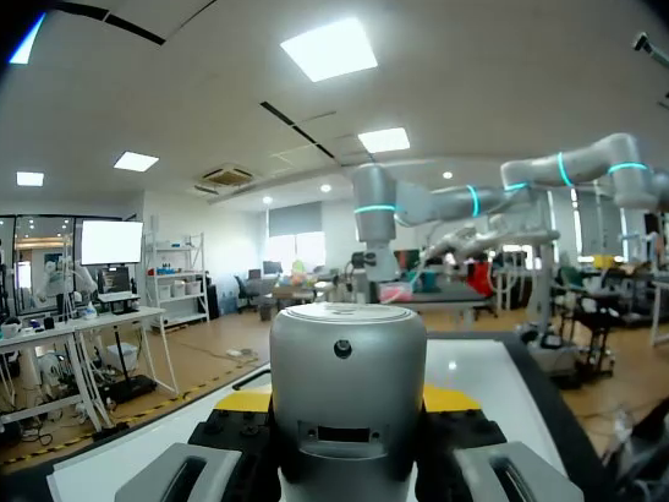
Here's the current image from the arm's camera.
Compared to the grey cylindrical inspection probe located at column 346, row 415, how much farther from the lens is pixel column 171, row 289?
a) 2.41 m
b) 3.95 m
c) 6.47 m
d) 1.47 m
b
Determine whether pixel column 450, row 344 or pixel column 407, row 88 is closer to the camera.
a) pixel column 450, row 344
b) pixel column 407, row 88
a
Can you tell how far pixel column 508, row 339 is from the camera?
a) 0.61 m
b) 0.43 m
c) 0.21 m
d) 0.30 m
a
